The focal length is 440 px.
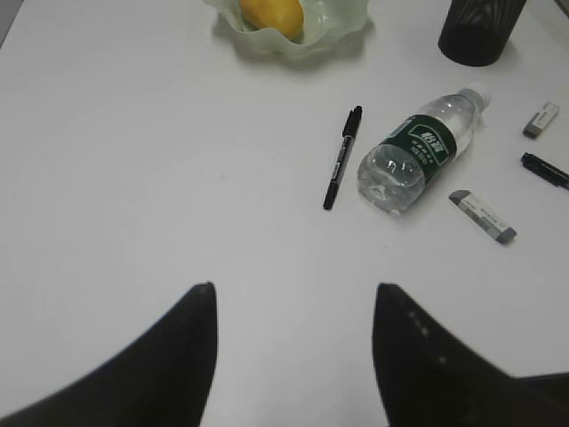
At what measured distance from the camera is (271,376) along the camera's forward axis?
1.060 feet

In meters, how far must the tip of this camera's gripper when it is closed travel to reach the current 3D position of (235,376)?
0.228

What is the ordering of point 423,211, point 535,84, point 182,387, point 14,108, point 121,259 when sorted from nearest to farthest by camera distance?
point 182,387 < point 121,259 < point 423,211 < point 14,108 < point 535,84

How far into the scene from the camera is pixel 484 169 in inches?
17.38

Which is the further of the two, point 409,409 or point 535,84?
point 535,84

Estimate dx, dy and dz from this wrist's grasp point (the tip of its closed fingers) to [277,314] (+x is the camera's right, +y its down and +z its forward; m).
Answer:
(-0.008, 0.058, 0.231)

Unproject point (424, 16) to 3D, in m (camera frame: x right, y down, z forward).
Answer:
(0.190, -0.246, 0.598)

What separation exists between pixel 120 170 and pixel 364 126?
0.257 meters

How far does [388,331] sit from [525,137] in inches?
17.41

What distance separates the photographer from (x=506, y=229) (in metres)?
0.389

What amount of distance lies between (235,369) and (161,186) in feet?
0.619

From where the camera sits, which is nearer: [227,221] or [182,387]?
[182,387]

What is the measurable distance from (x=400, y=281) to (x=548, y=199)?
6.94 inches

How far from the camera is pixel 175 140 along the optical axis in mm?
460

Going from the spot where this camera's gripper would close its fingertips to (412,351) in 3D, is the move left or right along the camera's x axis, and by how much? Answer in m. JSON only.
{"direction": "right", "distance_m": 0.023}

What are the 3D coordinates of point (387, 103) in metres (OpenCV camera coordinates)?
(0.116, -0.107, 0.497)

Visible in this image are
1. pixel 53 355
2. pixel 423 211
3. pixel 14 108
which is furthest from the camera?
pixel 14 108

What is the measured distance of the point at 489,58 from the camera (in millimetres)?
531

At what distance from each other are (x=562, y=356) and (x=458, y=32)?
367 millimetres

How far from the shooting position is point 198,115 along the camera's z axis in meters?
0.482

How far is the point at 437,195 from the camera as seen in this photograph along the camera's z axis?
0.422 m

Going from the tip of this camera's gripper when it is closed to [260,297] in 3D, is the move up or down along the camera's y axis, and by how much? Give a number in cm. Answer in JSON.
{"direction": "down", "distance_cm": 4.6}

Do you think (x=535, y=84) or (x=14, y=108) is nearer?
(x=14, y=108)

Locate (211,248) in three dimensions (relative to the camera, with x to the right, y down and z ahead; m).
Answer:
(-0.065, 0.045, 0.385)

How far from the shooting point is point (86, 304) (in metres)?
0.354

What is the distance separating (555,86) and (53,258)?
563 millimetres

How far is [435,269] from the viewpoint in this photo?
1.234 ft
